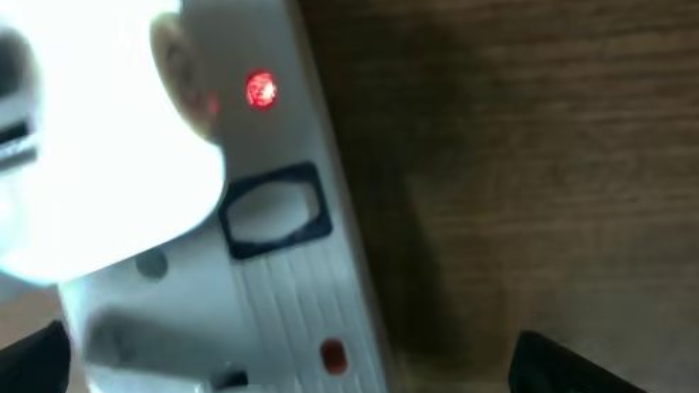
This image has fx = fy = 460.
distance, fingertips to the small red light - 5.4 cm.
